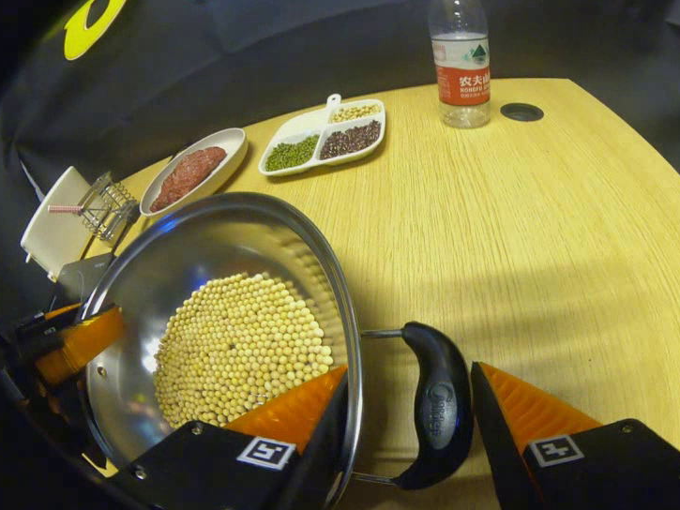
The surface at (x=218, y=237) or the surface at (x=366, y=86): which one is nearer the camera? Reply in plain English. Of the surface at (x=218, y=237) and the surface at (x=366, y=86), the shallower in depth is the surface at (x=218, y=237).
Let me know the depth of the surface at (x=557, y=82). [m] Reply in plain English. The estimated depth of the surface at (x=557, y=82) from the camera is 0.311 metres.
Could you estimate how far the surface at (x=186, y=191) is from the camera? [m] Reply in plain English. The camera sees the surface at (x=186, y=191) at a depth of 0.399 metres.
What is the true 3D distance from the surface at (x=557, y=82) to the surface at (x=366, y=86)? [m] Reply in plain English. Measured point to point, the surface at (x=557, y=82) and the surface at (x=366, y=86) are 0.322 metres apart.
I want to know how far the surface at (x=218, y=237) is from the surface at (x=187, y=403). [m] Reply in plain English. Measured point to point, the surface at (x=218, y=237) and the surface at (x=187, y=403) are 0.154 metres apart.
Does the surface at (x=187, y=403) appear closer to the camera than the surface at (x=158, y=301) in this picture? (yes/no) yes
